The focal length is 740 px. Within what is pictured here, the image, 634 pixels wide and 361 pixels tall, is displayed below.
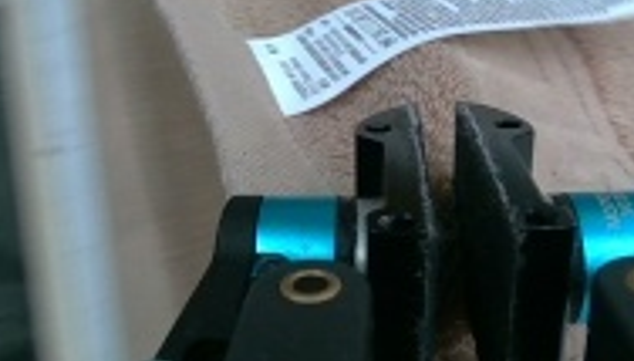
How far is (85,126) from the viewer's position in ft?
0.804

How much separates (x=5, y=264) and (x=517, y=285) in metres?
0.296

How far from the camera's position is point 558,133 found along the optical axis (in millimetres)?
167

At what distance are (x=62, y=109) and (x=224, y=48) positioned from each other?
0.097m

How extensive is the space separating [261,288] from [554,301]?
32mm

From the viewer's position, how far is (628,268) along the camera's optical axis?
7.2 cm

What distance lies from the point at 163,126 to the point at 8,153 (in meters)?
0.147

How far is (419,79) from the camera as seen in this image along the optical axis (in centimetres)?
16.7

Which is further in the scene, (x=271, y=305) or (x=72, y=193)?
(x=72, y=193)

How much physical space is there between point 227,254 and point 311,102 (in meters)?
0.086

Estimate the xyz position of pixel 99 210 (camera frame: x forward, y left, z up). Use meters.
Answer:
(0.223, 0.064, -0.009)

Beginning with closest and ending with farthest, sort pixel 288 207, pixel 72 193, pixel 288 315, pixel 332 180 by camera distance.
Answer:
pixel 288 315 < pixel 288 207 < pixel 332 180 < pixel 72 193

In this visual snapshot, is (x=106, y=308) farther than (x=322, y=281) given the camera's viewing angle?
Yes

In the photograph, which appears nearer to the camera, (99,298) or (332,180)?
(332,180)

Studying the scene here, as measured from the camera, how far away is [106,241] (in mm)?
216

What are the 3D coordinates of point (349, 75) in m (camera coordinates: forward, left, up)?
(0.167, -0.008, 0.024)

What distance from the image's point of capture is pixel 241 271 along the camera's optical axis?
8.1cm

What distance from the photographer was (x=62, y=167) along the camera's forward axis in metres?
0.236

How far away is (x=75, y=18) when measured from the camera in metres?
0.279

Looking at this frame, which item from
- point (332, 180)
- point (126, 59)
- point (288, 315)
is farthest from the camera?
point (126, 59)

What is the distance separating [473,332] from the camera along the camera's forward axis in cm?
9.3

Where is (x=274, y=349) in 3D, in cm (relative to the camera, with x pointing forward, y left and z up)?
(6.3, 0.3, -1.4)
